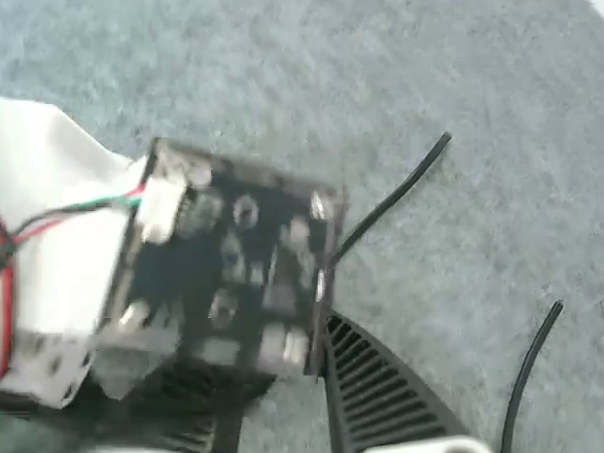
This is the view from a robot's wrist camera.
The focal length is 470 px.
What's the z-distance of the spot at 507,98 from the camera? The camera is 0.308 m from the spot at 507,98.
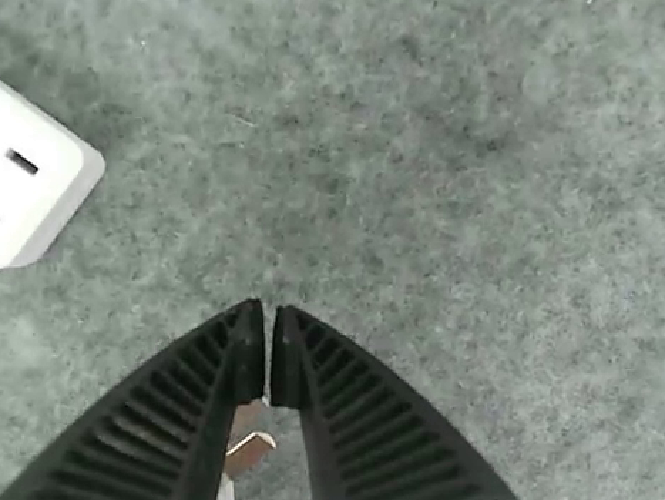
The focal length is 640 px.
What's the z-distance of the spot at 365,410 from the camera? The camera is 0.101 m from the spot at 365,410.
